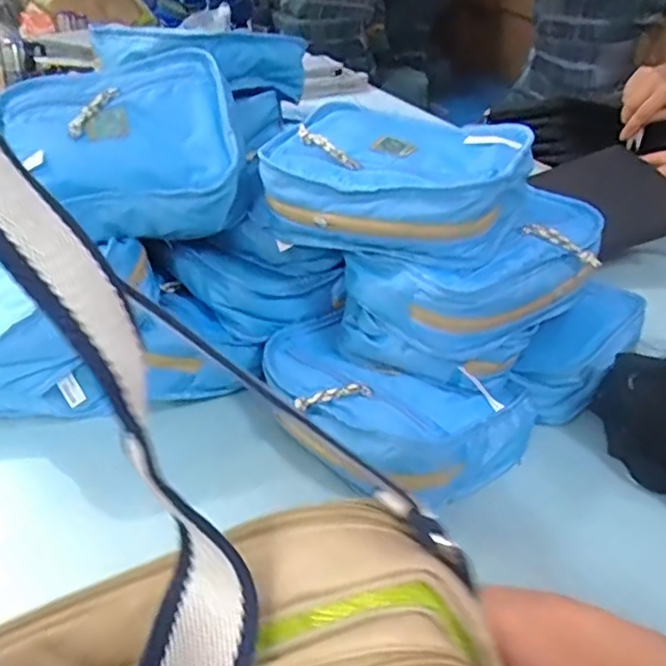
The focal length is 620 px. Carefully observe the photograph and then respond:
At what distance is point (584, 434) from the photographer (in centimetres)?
56.5

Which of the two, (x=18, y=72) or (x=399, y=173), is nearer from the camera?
(x=399, y=173)

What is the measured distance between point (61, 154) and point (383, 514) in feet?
1.49

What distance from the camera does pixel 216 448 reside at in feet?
1.85

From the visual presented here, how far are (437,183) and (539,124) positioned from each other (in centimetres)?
84.4

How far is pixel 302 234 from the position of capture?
0.55 meters

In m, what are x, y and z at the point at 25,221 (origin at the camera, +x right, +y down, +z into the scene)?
(-0.080, -0.029, 0.162)

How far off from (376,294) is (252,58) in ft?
1.02

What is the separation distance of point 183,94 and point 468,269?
30.5 cm

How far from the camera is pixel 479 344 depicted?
1.717 feet

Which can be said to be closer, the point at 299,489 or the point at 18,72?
the point at 299,489

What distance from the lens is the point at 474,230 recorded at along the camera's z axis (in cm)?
48.7

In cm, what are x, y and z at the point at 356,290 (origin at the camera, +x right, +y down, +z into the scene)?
(2.1, -3.8, 55.8)

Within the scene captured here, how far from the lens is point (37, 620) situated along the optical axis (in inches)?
8.42

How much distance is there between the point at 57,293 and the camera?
15.8 centimetres

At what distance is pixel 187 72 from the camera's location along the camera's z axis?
585mm

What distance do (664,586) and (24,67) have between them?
113.4 centimetres

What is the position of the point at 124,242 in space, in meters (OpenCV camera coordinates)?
(-0.186, -0.081, 0.556)

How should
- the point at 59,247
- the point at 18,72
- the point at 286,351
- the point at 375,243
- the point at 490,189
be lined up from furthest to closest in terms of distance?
the point at 18,72 → the point at 286,351 → the point at 375,243 → the point at 490,189 → the point at 59,247

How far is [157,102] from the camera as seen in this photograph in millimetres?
568

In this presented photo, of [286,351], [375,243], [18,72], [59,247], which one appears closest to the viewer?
[59,247]

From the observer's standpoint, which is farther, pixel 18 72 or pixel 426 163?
pixel 18 72

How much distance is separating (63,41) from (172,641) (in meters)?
1.00
